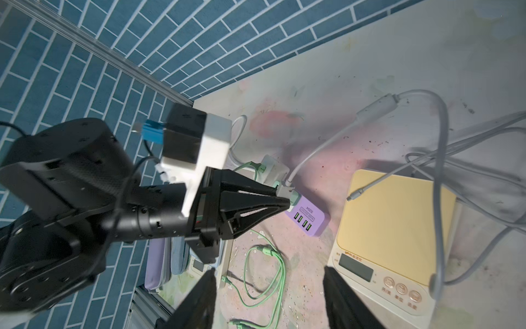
Give the along-axis distance from the fingertip plane to the purple USB hub seen at <309, 217>. Measure in centimeters. Answer in JSON. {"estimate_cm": 20.8}
Would moving the gripper 6 centimeters in its pointing direction leave it still before the yellow electronic scale seen at <396, 221>? Answer in JSON. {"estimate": true}
Which way is the yellow electronic scale seen at <396, 221> from the fingertips, left or right, and how far in centimeters? Answer in JSON. Count right as positive. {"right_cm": 18.3}
How far sideways must you move the gripper to be aligned with the purple USB hub seen at <309, 217> in centimeters? Answer in JSON. Use signs: + is right. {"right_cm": 7.9}
